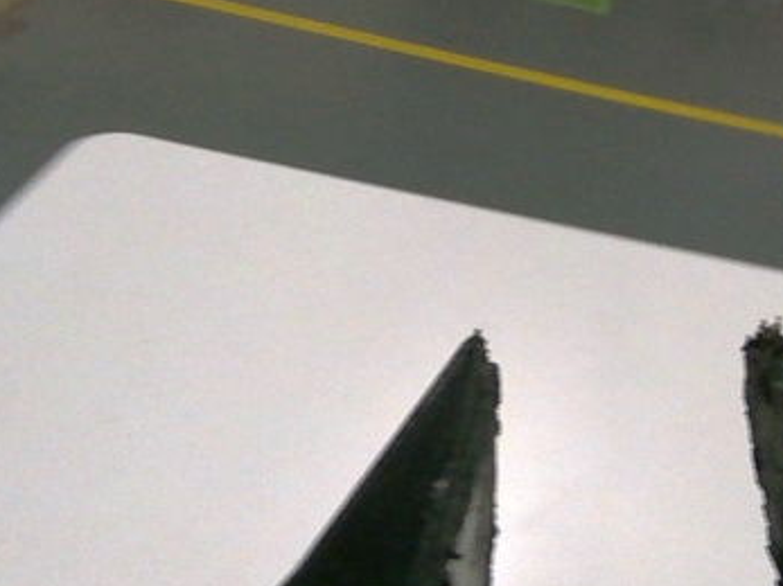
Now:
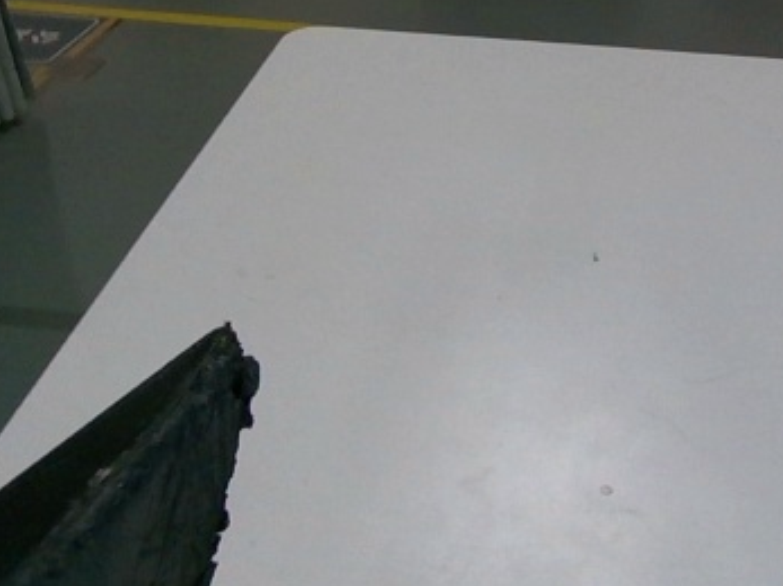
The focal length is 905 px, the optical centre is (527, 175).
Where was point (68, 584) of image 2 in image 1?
on the gripper
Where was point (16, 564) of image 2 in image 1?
on the gripper
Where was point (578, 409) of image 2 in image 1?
out of view
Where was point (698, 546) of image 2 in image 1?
out of view
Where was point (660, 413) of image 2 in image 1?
out of view
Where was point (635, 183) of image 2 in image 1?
hidden
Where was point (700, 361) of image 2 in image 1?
out of view
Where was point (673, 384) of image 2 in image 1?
out of view
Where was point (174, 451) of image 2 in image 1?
on the gripper
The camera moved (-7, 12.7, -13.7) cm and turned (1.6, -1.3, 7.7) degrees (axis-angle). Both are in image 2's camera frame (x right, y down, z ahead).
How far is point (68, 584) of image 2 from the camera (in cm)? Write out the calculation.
In image 1: it moves with the camera, so can't triangulate
Depth ≈ 6.7 cm
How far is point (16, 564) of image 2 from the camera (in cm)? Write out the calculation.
In image 1: it moves with the camera, so can't triangulate
Depth ≈ 6.4 cm
